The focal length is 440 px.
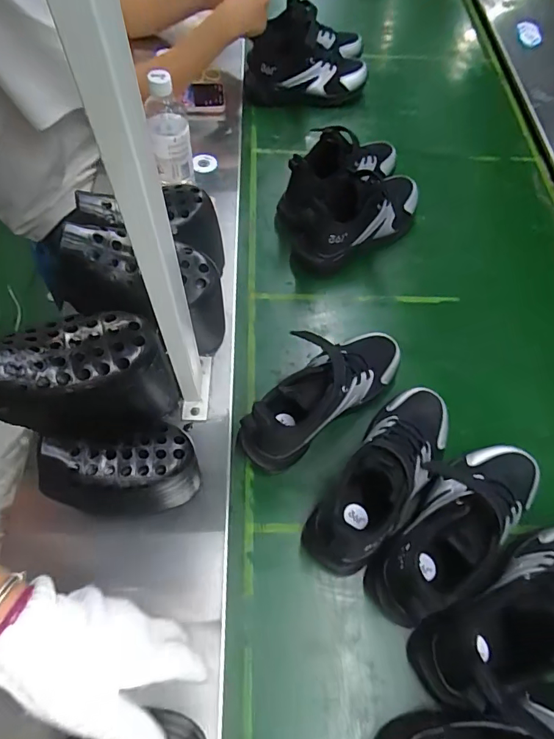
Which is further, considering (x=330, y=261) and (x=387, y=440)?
(x=330, y=261)

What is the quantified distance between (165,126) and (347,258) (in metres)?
0.321

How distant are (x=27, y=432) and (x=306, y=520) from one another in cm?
82.6

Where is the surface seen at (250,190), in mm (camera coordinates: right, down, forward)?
(-46, -309, 766)

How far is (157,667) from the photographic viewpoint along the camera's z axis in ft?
1.049

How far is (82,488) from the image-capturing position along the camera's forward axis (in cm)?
40.3

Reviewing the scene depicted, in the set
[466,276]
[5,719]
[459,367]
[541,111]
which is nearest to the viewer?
[5,719]

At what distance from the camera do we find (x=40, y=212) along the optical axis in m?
0.875

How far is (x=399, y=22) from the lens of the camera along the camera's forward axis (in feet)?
4.356

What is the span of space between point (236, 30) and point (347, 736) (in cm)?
104.4

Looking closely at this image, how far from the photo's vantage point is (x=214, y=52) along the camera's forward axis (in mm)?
804

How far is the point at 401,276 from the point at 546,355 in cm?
23.8

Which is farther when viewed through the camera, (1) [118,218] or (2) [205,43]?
(2) [205,43]

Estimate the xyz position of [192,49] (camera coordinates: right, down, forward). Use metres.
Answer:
(-0.153, -0.580, 0.804)

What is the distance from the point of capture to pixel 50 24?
22.95 inches

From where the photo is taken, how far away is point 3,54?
62.1 cm

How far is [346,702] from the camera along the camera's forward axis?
1.430 ft

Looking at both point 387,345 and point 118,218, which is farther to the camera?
point 387,345

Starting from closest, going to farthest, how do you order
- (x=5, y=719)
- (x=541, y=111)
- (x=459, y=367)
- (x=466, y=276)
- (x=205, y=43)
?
(x=5, y=719) → (x=459, y=367) → (x=466, y=276) → (x=205, y=43) → (x=541, y=111)

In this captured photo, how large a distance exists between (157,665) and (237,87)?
38.72 inches

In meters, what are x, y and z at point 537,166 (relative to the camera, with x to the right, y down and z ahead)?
(0.476, -0.370, 0.809)

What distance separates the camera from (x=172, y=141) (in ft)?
1.997

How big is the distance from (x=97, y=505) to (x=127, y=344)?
17.0 centimetres
